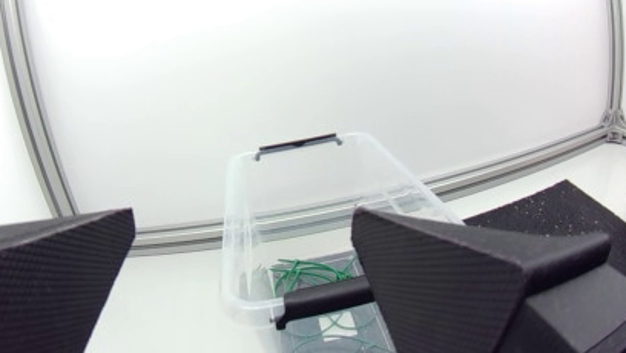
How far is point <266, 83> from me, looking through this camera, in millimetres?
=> 531
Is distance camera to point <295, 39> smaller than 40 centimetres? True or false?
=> false
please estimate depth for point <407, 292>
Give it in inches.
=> 2.8
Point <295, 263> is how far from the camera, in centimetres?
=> 50.0
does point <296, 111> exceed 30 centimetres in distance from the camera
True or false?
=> true
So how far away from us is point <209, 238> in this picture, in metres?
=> 0.582
